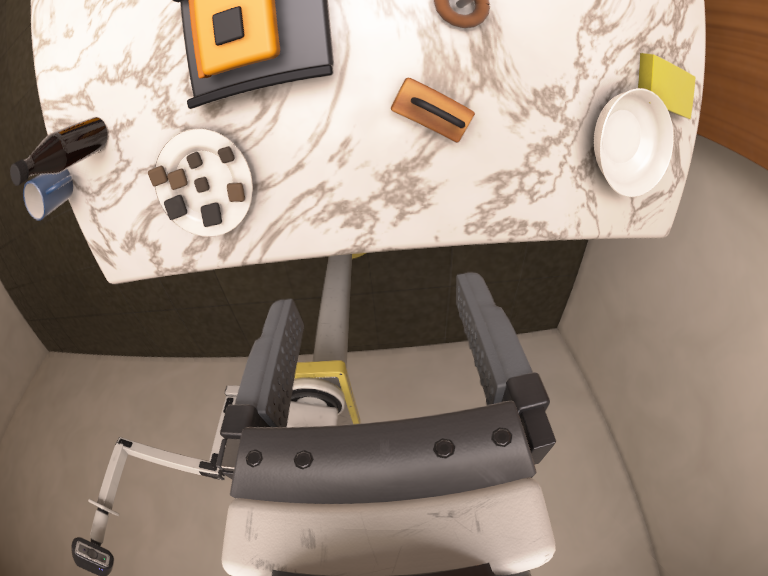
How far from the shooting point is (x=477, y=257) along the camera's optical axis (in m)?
1.642

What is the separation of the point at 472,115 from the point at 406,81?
9.9 centimetres

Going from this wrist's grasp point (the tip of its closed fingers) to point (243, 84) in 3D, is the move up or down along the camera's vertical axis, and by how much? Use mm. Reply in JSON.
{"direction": "up", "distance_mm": 257}

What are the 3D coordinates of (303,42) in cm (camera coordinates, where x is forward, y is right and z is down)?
(28.4, -9.8, -30.0)

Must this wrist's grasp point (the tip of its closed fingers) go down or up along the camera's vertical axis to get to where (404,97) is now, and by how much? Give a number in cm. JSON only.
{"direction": "up", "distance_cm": 24.8}

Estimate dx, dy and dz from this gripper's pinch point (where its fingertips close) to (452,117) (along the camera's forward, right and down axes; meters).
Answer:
(0.185, 0.083, -0.204)

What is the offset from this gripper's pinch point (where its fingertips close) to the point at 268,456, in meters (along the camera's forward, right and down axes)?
(-0.069, -0.024, 0.034)

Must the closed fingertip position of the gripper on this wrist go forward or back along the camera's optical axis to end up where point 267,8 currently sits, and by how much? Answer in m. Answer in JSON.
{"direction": "forward", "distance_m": 0.095}

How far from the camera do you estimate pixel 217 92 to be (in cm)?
29.4

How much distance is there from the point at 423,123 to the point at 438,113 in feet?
0.178

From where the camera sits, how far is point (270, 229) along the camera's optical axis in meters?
0.469

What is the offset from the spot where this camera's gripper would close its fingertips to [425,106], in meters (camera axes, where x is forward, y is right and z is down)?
(0.177, 0.051, -0.213)

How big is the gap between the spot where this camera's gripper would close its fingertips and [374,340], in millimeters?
1906

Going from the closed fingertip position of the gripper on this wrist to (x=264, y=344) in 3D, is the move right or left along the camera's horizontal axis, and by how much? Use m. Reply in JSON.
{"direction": "left", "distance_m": 0.040}

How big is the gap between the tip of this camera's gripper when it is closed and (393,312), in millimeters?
1735

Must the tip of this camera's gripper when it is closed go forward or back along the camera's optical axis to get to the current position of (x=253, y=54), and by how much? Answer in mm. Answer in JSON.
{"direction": "forward", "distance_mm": 128}

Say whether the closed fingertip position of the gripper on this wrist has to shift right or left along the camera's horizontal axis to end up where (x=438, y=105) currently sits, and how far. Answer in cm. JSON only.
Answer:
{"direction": "right", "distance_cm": 7.4}

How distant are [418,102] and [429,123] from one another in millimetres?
57

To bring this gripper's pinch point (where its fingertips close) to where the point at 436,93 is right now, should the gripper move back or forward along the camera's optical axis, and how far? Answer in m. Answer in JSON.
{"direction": "forward", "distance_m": 0.207}

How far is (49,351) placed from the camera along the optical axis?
6.766 feet
